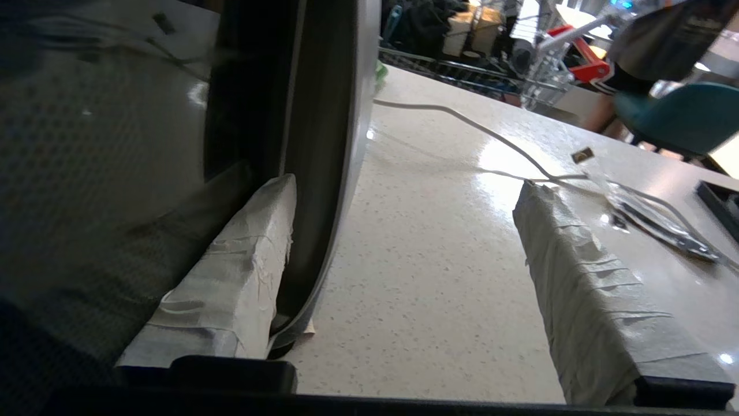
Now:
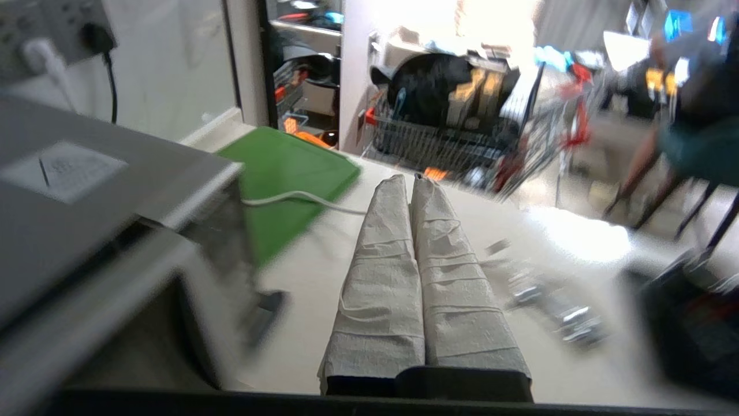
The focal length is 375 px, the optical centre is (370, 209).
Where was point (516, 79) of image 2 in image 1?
[519, 6]
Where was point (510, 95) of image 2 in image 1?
[515, 20]
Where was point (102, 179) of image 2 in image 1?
out of view
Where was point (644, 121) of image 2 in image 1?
[596, 91]
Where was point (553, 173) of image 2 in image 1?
hidden
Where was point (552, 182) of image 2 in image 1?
hidden
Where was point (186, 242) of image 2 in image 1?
out of view
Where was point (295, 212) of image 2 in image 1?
hidden
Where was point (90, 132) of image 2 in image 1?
out of view
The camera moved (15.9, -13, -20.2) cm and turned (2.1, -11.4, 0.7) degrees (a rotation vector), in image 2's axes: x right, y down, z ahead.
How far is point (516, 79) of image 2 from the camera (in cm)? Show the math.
Match in image 1: (519, 6)
Lens distortion: small
With the camera's turn undone = (519, 6) rotated by (-2.1, 11.4, -0.7) degrees = (607, 1)
Shift in x = 607 − 516 = 91 px
Pixels from centre = 607 − 370 = 237 px
Depth = (focal length × move right − pixels from centre × move ahead) ÷ shift = (375 × 15.9 − 237 × (-20.2)) ÷ 91 = (5962.5 − (-4787.4)) ÷ 91 = 10749.9 ÷ 91 = 118.1 cm
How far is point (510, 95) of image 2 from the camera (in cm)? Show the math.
Match in image 1: (515, 20)
Lens distortion: small
With the camera's turn undone = (515, 20) rotated by (-2.1, 11.4, -0.7) degrees = (603, 16)
Shift in x = 603 − 510 = 93 px
Pixels from centre = 603 − 370 = 233 px
Depth = (focal length × move right − pixels from centre × move ahead) ÷ shift = (375 × 15.9 − 233 × (-20.2)) ÷ 93 = (5962.5 − (-4706.6)) ÷ 93 = 10669.1 ÷ 93 = 114.7 cm
